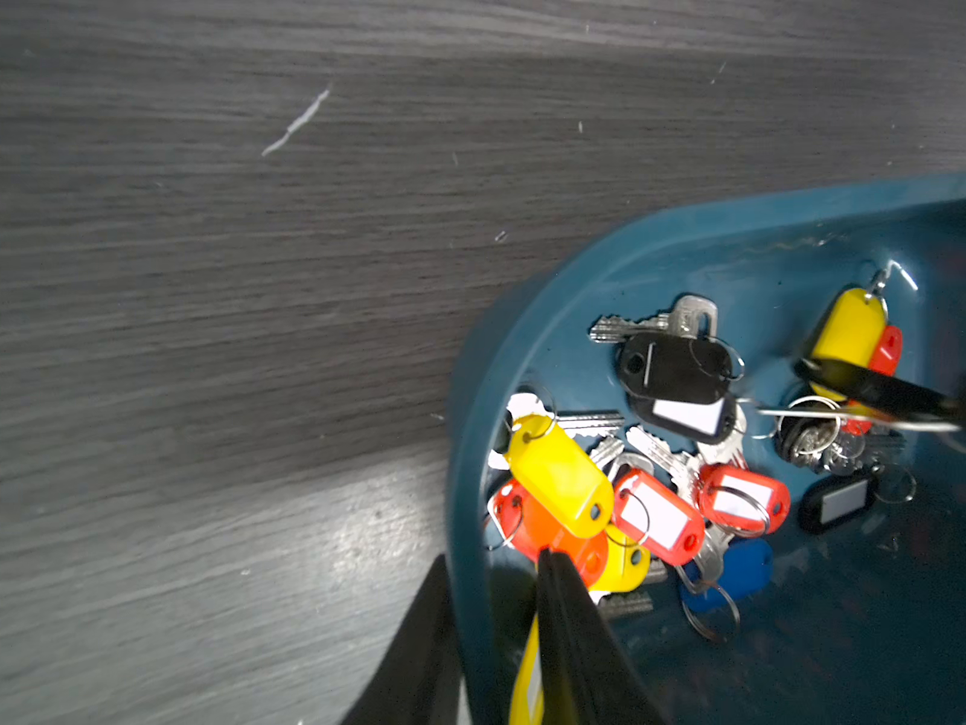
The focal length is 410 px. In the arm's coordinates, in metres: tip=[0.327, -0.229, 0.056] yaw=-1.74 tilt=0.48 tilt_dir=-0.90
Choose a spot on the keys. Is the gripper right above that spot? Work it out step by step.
Keys: pixel (657, 502)
Where the gripper would land: (450, 503)
Gap right in the picture ≈ 0.066 m
Gap up in the picture ≈ -0.002 m
Picture right, in the arm's axes = (cos(yaw), sin(yaw)) = (cos(-1.74), sin(-1.74)) = (-0.168, -0.986)
Picture up, in the arm's axes = (-sin(yaw), cos(yaw)) = (0.986, -0.168)
Move = gap right × picture right + gap up × picture up = 0.066 × (-0.168, -0.986) + (-0.002) × (0.986, -0.168) = (-0.013, -0.065) m
New position = tip + move = (0.327, -0.229) + (-0.013, -0.065) = (0.314, -0.294) m
Length of the move = √((-0.013)² + (-0.065)²) = 0.066 m
Lined up (within 0.02 m)? 0.066 ≥ 0.02, so no
